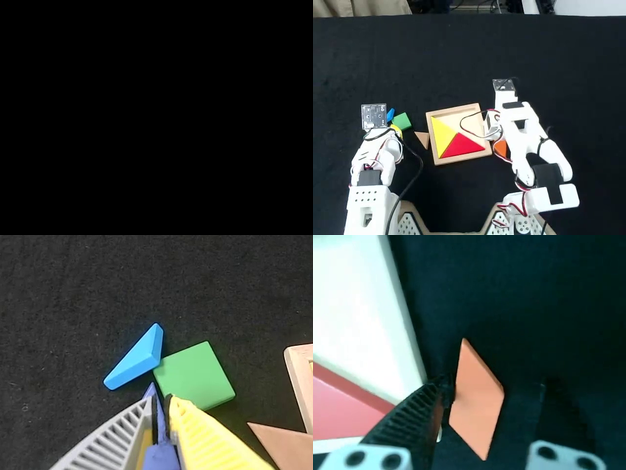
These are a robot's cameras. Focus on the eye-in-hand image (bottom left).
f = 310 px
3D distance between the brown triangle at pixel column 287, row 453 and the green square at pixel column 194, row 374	2.4 inches
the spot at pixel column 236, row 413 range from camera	6.6 inches
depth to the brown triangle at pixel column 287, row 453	6.0 inches
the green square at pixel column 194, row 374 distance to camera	6.6 inches
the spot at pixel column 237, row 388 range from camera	6.8 inches
